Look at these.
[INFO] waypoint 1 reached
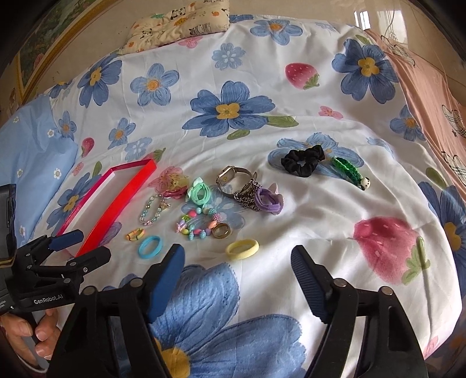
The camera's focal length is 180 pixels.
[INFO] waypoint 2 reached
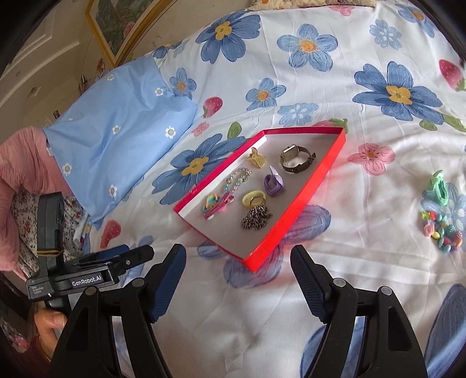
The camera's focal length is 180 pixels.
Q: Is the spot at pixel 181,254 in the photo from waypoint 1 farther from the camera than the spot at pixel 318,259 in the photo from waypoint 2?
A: no
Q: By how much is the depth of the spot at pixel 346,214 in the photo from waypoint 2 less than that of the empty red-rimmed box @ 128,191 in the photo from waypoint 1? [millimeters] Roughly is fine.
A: 145 mm
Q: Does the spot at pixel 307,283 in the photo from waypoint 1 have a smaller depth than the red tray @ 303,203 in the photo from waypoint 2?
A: yes
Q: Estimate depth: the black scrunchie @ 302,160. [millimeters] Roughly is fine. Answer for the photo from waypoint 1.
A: 280 mm
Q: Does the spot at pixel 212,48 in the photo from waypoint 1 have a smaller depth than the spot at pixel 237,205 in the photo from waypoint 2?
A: no
